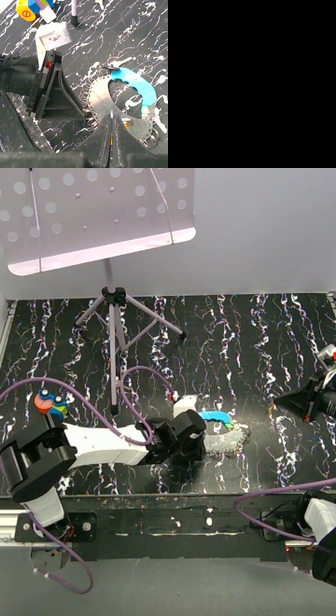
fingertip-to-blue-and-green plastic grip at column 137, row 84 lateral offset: Right by 4.7 cm.
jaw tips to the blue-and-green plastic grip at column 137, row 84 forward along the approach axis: 18.0 cm.
